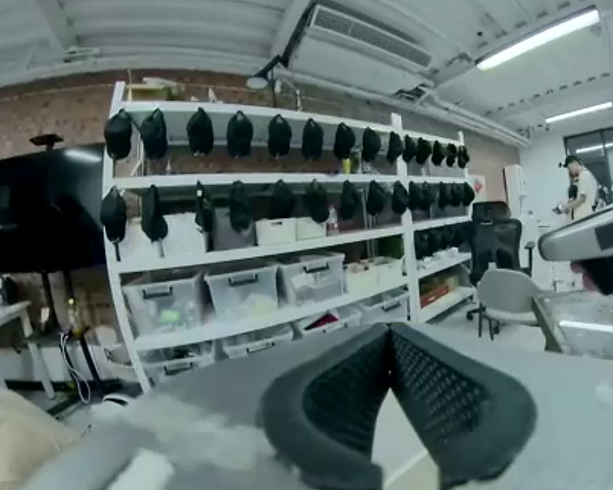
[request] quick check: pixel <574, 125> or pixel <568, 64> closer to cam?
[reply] Pixel <568, 64>
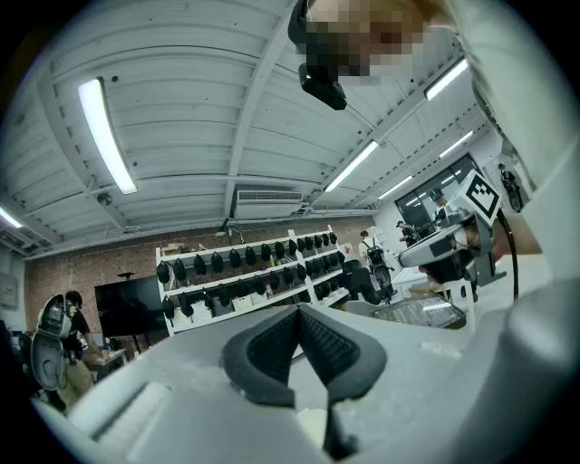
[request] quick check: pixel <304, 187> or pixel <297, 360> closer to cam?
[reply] Pixel <297, 360>
